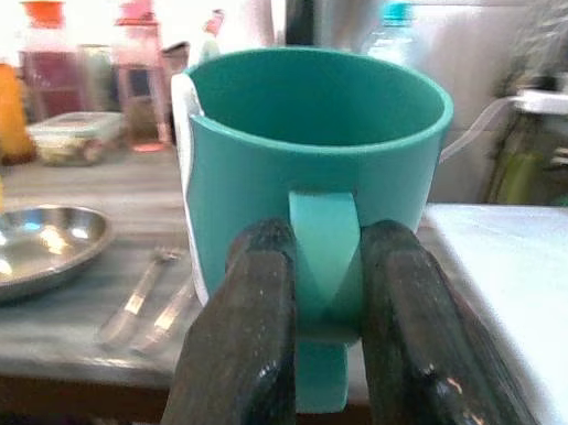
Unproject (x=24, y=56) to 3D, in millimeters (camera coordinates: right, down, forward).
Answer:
(-459, -276, 776)

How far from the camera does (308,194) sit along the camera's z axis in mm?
97

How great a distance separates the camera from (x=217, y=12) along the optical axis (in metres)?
0.85

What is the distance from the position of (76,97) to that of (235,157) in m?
0.83

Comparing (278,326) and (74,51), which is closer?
(278,326)

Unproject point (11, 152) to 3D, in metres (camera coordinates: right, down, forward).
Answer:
(-0.427, -0.094, 0.688)

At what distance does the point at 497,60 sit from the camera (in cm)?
85.8

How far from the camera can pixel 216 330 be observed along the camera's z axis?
0.201 ft

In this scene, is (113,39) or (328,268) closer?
(328,268)

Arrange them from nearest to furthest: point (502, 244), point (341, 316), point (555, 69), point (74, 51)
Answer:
1. point (341, 316)
2. point (502, 244)
3. point (555, 69)
4. point (74, 51)

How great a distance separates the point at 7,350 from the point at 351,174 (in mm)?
304

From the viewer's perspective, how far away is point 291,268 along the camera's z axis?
0.248ft

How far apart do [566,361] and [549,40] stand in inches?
21.28

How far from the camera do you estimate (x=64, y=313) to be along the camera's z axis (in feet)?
1.10

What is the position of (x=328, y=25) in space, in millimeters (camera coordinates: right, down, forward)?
(62, -265, 632)

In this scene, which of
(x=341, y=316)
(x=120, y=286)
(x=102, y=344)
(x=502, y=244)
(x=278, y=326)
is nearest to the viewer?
(x=278, y=326)

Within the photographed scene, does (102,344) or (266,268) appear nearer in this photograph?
(266,268)

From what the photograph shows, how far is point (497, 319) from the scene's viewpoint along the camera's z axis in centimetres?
33.8

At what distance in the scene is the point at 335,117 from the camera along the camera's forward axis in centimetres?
16.6

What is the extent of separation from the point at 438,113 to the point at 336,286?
0.220ft

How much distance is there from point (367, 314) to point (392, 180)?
1.45 inches

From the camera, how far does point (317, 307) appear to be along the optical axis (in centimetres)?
8.2

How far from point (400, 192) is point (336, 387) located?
0.156 ft
